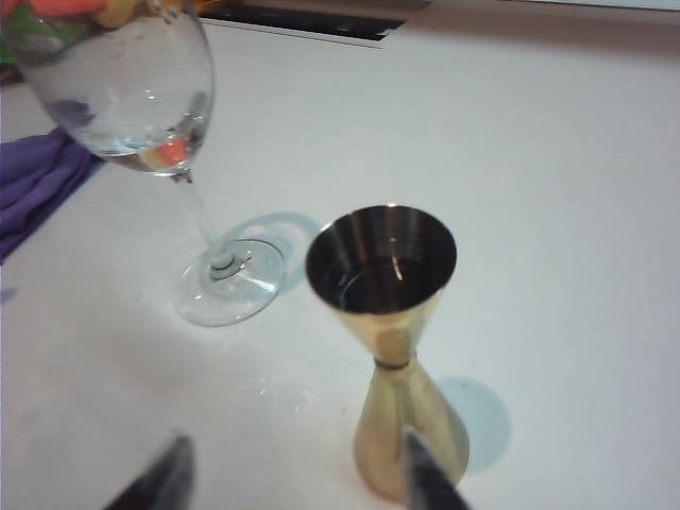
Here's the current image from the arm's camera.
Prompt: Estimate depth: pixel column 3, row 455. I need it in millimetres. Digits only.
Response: 256

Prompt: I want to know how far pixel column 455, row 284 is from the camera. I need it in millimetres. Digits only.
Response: 287

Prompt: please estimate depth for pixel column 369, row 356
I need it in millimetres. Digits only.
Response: 261

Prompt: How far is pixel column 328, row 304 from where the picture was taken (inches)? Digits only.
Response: 5.3

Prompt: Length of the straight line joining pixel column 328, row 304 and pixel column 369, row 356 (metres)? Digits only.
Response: 0.133

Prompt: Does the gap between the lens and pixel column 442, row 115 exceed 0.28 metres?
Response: Yes.

